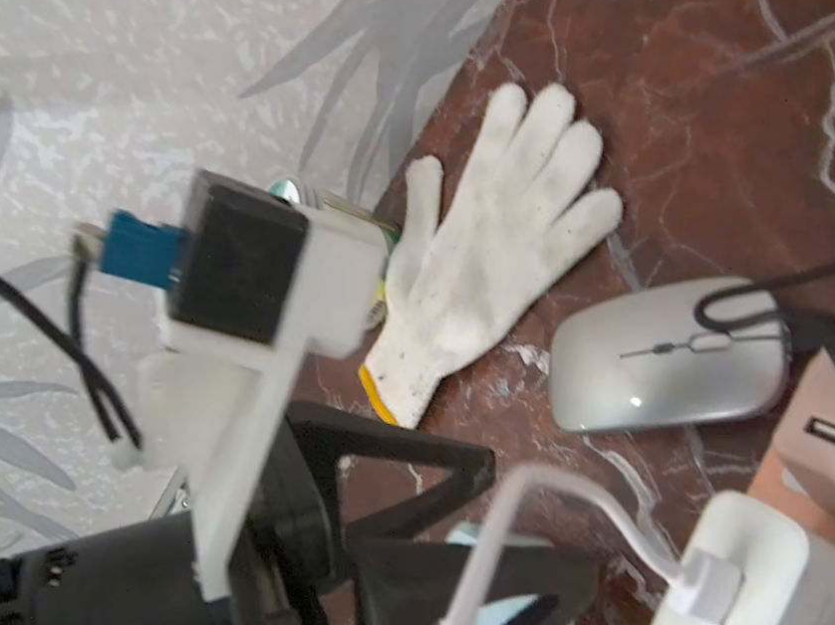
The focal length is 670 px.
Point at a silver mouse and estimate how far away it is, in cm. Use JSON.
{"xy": [639, 366], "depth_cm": 28.6}
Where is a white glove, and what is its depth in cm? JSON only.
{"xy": [525, 225], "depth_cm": 38.2}
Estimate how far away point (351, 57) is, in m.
0.496
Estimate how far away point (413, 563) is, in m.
0.164
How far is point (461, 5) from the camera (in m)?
0.501
